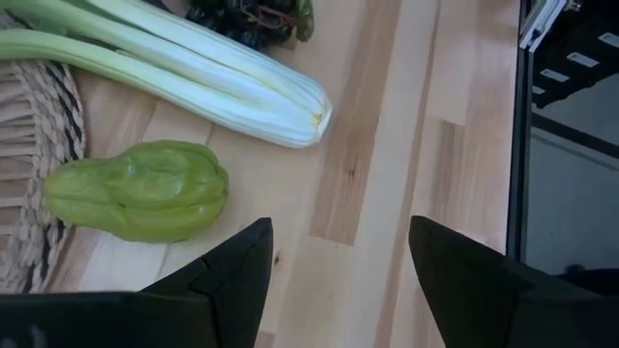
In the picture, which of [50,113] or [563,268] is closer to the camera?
[50,113]

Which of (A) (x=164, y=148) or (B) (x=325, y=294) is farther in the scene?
(B) (x=325, y=294)

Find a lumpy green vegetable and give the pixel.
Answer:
(135, 190)

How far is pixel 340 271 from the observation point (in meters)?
0.24

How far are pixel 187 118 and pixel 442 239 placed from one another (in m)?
0.22

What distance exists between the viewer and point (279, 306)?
22.8cm

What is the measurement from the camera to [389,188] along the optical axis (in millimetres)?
271

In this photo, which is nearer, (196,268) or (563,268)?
(196,268)

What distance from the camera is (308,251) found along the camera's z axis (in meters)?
0.24

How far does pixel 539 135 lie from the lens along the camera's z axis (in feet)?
4.72

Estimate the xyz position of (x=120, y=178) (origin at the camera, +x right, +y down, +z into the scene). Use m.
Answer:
(-0.106, 0.001, 0.171)

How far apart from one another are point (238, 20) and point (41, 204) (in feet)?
0.62

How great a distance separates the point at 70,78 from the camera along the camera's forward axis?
226mm

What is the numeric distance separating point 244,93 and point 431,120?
0.18m

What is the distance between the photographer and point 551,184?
1388 millimetres

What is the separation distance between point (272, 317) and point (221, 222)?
0.255 feet

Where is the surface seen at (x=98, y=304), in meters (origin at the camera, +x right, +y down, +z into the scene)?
(-0.025, 0.015, 0.036)

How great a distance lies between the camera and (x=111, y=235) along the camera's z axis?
0.21m
